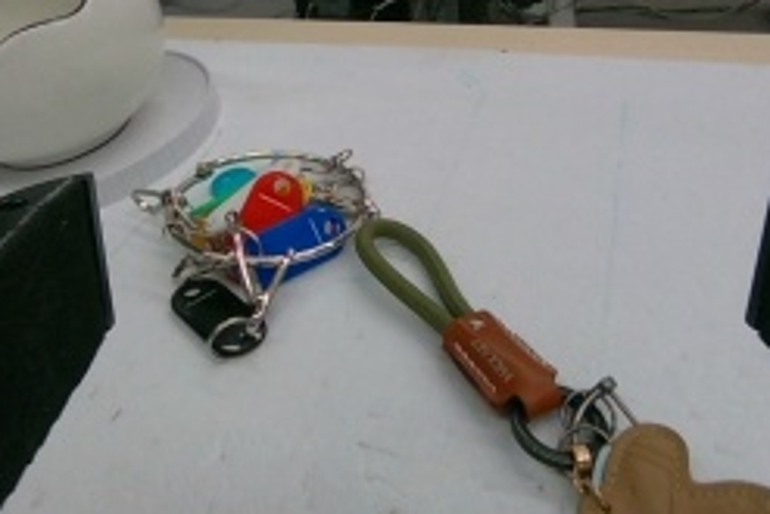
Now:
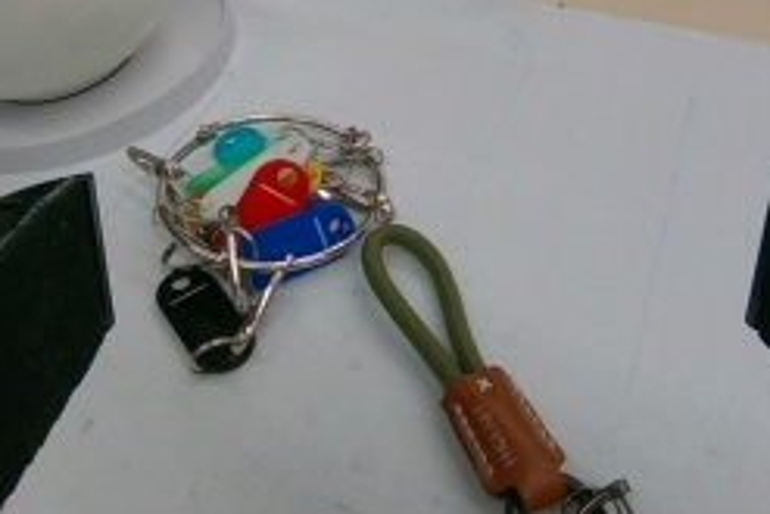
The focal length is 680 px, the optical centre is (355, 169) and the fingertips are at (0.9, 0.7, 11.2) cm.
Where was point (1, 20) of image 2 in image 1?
[17, 81]
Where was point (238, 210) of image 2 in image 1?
[241, 215]
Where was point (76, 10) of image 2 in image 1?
[85, 70]
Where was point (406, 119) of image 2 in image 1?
[381, 146]
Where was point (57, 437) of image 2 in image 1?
[86, 428]
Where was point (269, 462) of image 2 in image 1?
[291, 420]
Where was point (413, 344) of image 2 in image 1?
[409, 307]
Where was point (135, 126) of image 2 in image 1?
[137, 177]
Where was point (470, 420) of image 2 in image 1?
[469, 353]
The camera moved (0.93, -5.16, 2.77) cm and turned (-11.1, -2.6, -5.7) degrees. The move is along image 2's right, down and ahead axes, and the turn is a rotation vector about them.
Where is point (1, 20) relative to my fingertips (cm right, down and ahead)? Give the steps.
Match in image 1: (17, 81)
Lens distortion: small
With the camera's turn undone = (17, 81) rotated by (11.1, 2.6, 5.7) degrees = (56, -88)
Shift in y = -88 - 20 = -108 px
Pixels from centre = -88 - 169 = -257 px
Depth = (focal length · move down - pixels from centre · move ahead) / shift = (680 · (-5.16) - (-257) · 2.77) / (-108) = (-3508.8 - (-711.89)) / (-108) = -2796.91 / (-108) = 25.9 cm
Right of the camera ≈ -13.6 cm
Down from the camera ≈ -5.8 cm
Offset = (right, down, depth) - fingertips = (-13.6, -5.8, 25.9) - (0.9, 0.7, 11.2) = (-14.5, -6.5, 14.7) cm
If I closed now, would that point be between the fingertips? no
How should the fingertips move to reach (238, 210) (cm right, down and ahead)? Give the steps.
Match in image 1: (241, 215)
Lens distortion: small
With the camera's turn undone = (241, 215) rotated by (11.1, 2.6, 5.7) degrees = (274, 73)
Shift in y = 73 - 210 = -137 px
Pixels from centre = 73 - 169 = -96 px
Depth = (focal length · move down - pixels from centre · move ahead) / shift = (680 · (-5.16) - (-96) · 2.77) / (-137) = (-3508.8 - (-265.92)) / (-137) = -3242.88 / (-137) = 23.7 cm
Right of the camera = (x - centre x) · depth / focal length = (238 - 355) · 23.7 / 680 = -4.1 cm
Down from the camera = (y - centre y) · depth / focal length = (210 - 169) · 23.7 / 680 = 1.4 cm
Offset = (right, down, depth) - fingertips = (-4.1, 1.4, 23.7) - (0.9, 0.7, 11.2) = (-5.0, 0.7, 12.5) cm
If I closed now, would that point be between the fingertips? no
